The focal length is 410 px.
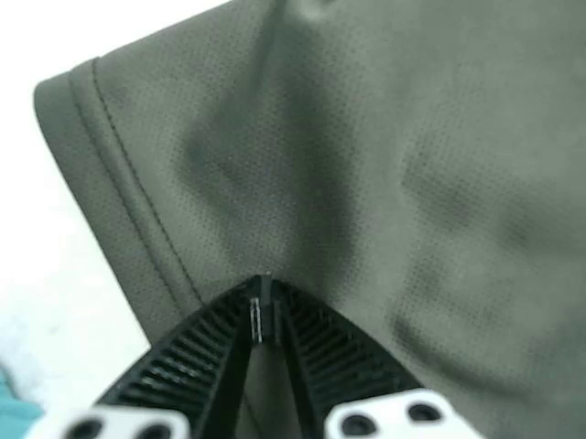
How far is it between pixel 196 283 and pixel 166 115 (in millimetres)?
50

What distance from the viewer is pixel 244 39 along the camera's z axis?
11.3 centimetres

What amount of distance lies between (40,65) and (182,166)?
52mm

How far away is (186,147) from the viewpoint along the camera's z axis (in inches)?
4.66

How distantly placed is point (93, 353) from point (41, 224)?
0.045 meters

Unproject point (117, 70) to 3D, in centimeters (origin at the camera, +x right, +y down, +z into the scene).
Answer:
(-4.9, -4.1, 11.6)

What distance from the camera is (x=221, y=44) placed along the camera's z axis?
0.114 metres

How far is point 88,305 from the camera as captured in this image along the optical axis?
0.133 metres

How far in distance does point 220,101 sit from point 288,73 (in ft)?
0.068

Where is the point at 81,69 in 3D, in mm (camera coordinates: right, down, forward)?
(-61, -44, 121)

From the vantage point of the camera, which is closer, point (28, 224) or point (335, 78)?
point (335, 78)

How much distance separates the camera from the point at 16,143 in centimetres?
12.7

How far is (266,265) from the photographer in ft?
0.404

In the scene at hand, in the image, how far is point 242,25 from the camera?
0.369ft

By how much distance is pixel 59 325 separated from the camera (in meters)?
0.135

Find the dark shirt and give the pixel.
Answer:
[365,183]
